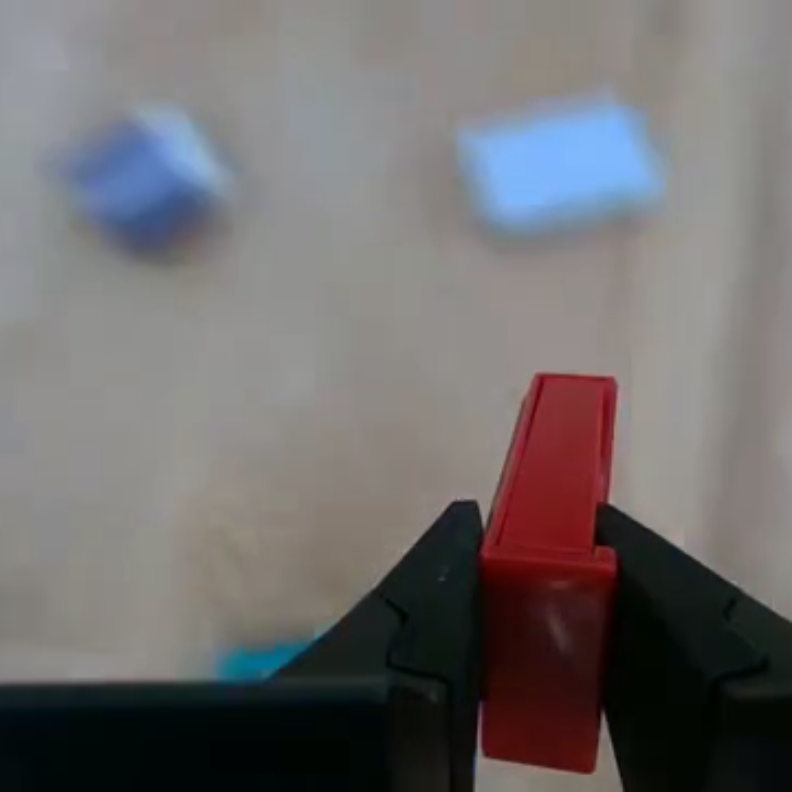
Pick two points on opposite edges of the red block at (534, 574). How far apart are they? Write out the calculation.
True size ≈ 1.5 cm
Edge pixels: (482, 574), (617, 574)
Size in the image = 617 - 482 = 135 px
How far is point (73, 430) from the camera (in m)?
0.208
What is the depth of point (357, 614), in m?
0.071
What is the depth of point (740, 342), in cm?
26.4
